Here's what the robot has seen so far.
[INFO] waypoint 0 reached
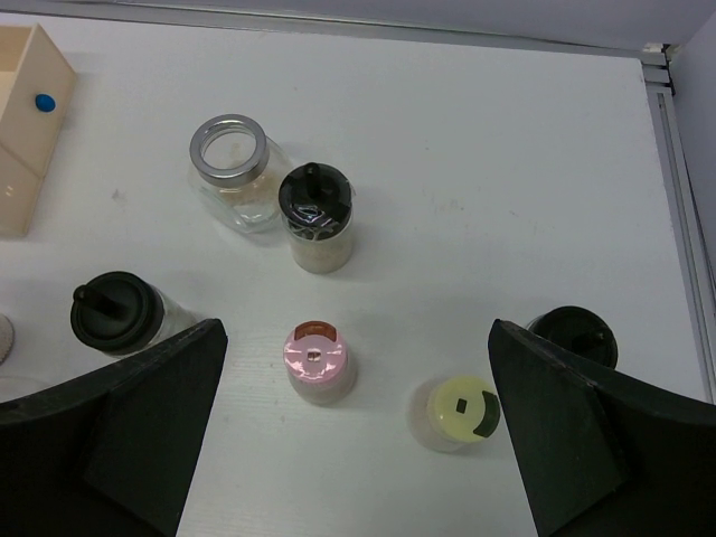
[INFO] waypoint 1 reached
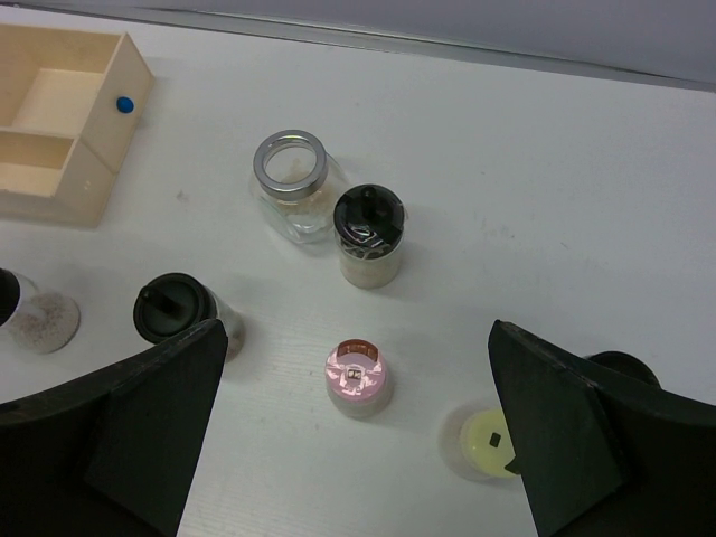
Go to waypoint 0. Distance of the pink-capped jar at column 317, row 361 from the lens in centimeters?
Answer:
around 31.9cm
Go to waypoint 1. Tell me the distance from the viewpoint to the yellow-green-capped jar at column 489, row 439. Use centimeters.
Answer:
around 31.2cm
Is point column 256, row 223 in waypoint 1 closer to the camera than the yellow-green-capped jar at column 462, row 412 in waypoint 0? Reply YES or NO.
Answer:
NO
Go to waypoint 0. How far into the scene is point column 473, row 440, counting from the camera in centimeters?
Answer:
around 30.2cm
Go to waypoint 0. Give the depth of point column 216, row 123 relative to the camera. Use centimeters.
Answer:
around 39.2cm
